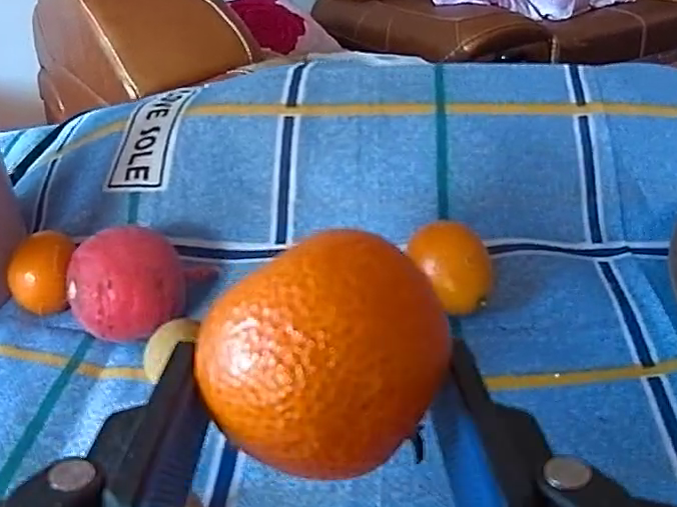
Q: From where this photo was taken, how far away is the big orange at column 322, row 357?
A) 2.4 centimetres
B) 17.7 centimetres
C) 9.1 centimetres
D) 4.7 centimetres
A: C) 9.1 centimetres
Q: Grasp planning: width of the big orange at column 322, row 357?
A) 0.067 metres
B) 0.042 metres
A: B) 0.042 metres
